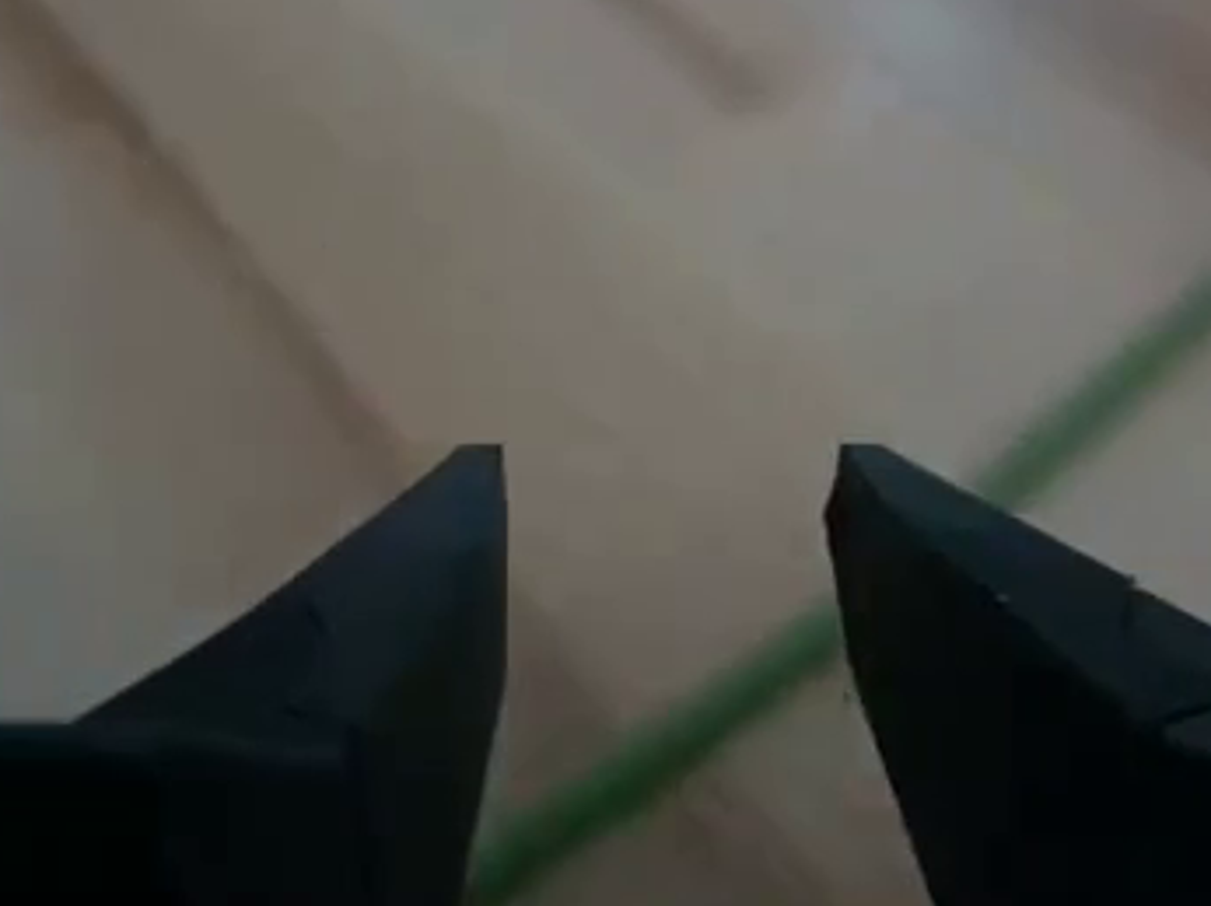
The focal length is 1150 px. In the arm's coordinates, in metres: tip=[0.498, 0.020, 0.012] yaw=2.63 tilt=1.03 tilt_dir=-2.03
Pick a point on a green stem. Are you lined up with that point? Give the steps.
Green stem: at (614, 792)
Spot straight below the gripper: (688, 601)
Offset right in the picture: about -0.009 m
Offset up in the picture: about -0.021 m
Picture right, in the arm's axes = (cos(yaw), sin(yaw)) = (cos(2.63), sin(2.63)) = (-0.872, 0.490)
Picture up, in the arm's axes = (-sin(yaw), cos(yaw)) = (-0.490, -0.872)
Move = offset right * picture right + offset up * picture up = -0.009 * (-0.872, 0.490) + (-0.021) * (-0.490, -0.872) = (0.018, 0.014) m
Target = tip + move = (0.498, 0.020) + (0.018, 0.014) = (0.516, 0.034) m
Length of the move = sqrt(0.018^2 + 0.014^2) = 0.023 m
Lined up (within 0.02 m)? 0.023 >= 0.02, so no
